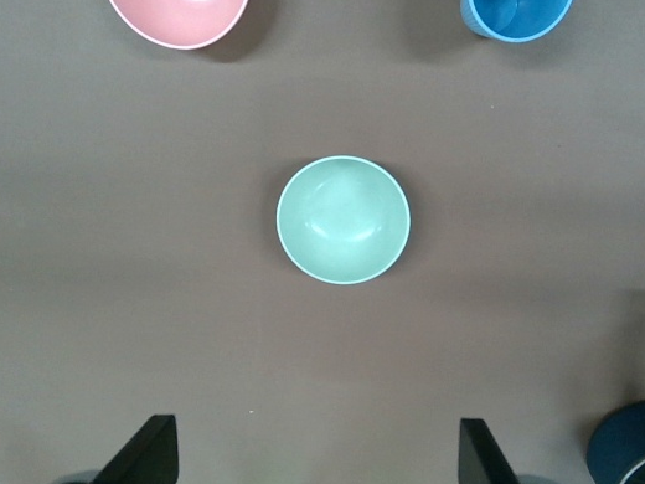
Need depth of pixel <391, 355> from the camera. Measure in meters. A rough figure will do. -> Somewhere near 0.59m.
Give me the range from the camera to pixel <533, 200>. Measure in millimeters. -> 515mm or so.
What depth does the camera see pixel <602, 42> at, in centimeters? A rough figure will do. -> It's roughly 46cm from the lens.
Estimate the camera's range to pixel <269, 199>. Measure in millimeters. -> That's 543mm.
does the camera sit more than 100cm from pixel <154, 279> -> No
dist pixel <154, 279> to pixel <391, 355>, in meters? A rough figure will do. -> I'd say 0.30m.
